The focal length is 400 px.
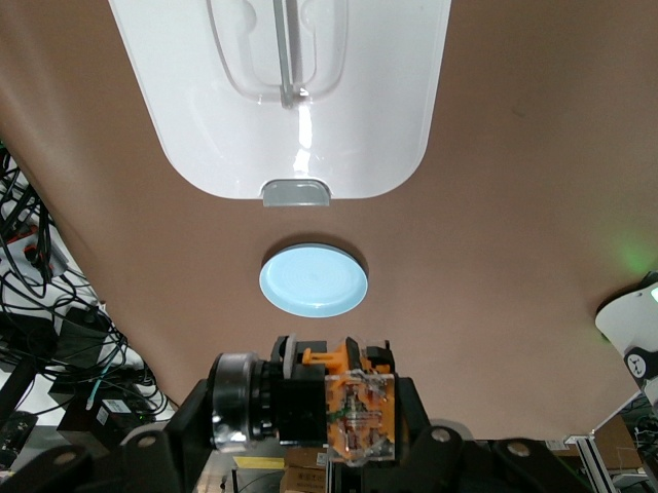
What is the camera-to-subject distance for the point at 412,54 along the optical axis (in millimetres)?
294

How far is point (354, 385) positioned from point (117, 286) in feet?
2.33

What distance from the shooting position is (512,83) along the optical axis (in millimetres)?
453

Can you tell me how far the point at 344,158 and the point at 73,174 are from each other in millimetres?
423

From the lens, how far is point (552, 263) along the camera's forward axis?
25.94 inches

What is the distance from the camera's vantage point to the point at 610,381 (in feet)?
3.08

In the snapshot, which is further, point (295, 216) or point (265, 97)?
point (295, 216)

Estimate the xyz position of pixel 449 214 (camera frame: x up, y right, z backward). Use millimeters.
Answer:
(51, 176, -590)

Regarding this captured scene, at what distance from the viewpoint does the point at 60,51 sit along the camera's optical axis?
0.44 meters

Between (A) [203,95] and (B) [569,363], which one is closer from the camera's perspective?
(A) [203,95]

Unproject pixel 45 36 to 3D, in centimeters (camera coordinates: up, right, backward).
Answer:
(23.0, -30.9, -42.8)

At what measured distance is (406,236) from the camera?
0.62 meters

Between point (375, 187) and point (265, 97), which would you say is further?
point (375, 187)

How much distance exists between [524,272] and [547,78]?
1.109ft

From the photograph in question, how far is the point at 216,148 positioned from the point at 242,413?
0.27m

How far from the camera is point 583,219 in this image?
1.943 feet

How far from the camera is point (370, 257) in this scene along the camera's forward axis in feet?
2.16

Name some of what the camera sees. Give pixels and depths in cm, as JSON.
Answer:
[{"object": "switch", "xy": [329, 395], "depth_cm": 13.2}, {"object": "box", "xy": [359, 122], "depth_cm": 33.2}]
